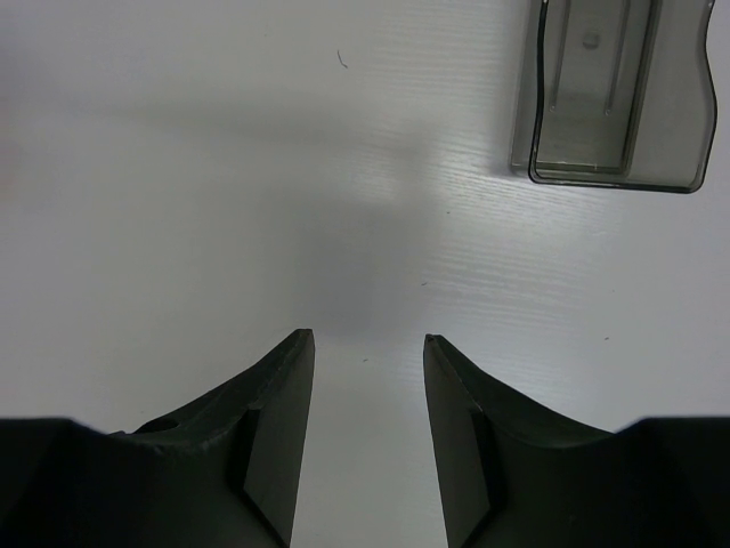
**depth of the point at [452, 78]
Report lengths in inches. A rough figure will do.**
approx. 10 in

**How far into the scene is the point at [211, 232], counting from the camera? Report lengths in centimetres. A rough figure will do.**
approx. 30 cm

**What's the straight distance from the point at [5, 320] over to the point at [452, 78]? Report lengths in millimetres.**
approx. 354 mm

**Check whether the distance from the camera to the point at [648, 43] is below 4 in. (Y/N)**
N

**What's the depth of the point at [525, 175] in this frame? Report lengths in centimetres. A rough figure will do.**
approx. 27 cm

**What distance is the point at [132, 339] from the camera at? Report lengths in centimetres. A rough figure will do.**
approx. 32 cm

